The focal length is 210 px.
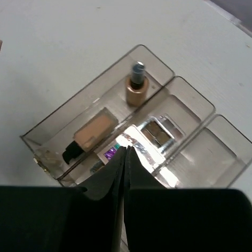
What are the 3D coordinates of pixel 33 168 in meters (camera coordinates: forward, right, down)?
(0.337, -0.147, 0.067)

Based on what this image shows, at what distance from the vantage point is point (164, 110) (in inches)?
14.12

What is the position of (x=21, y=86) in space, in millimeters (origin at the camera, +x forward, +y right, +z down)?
(381, -187, -71)

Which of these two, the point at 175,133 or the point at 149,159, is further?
the point at 175,133

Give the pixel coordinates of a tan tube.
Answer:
(93, 133)

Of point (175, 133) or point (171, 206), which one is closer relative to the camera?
point (171, 206)

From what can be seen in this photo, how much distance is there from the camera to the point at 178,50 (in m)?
0.40

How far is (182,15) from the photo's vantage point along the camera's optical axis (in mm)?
419

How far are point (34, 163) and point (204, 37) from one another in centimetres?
38.6

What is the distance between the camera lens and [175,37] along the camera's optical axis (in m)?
0.40

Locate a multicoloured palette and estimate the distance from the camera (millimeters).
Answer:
(152, 133), 324 millimeters

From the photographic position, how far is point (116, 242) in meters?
0.08

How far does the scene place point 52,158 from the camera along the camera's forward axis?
0.30 m

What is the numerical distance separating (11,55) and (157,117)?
29.7 centimetres

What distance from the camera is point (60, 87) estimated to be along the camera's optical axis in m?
0.38

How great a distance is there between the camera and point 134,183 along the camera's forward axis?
0.270ft

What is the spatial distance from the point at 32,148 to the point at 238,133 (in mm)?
316

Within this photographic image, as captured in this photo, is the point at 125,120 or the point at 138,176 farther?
the point at 125,120

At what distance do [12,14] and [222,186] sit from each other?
1.667ft

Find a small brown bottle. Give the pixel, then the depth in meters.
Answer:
(136, 88), 0.308 meters
